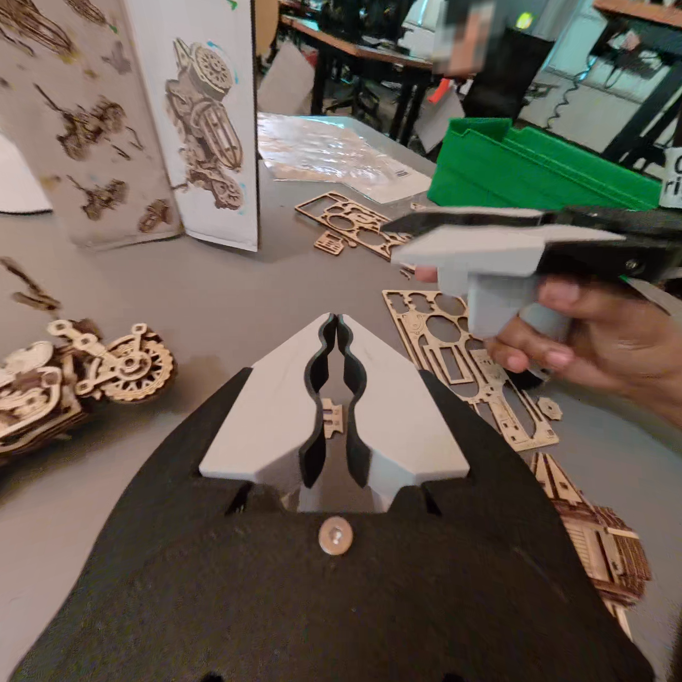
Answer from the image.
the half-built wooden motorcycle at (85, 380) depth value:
139 mm
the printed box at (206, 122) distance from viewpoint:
210 mm
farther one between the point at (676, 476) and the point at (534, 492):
the point at (676, 476)
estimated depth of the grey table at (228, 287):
244 mm
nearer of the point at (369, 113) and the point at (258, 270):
the point at (258, 270)
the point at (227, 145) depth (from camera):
216 mm
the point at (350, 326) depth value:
120 mm
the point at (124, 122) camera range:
210 mm
